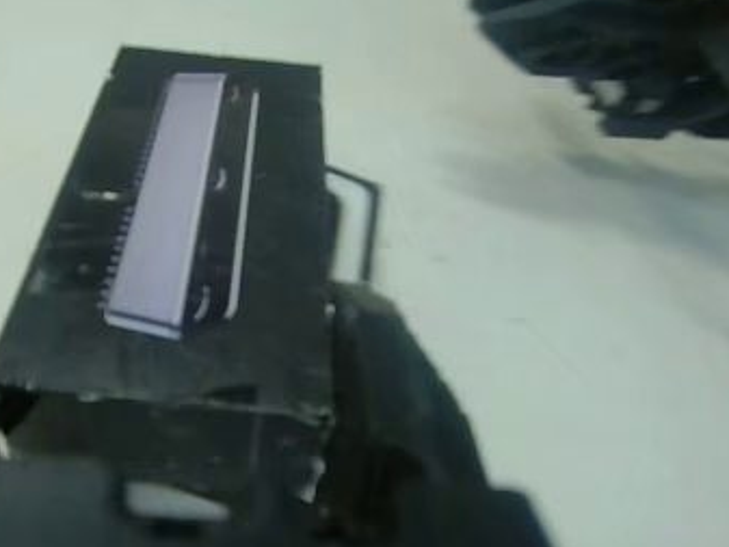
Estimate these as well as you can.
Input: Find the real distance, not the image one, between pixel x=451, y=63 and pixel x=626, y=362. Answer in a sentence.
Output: That's roughly 7.6 inches.
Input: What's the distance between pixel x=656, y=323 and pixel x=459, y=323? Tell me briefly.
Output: approx 3.7 inches
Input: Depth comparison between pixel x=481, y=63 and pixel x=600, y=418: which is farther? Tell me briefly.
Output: Pixel x=481, y=63, I'd say.
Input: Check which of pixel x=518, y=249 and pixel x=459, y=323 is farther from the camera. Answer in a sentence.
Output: Pixel x=518, y=249 is farther.
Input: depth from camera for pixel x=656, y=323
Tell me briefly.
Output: About 11.0 inches.
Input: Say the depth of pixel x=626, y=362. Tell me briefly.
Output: Close to 10.0 inches.
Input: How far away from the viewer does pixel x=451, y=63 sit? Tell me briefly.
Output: Close to 14.8 inches.
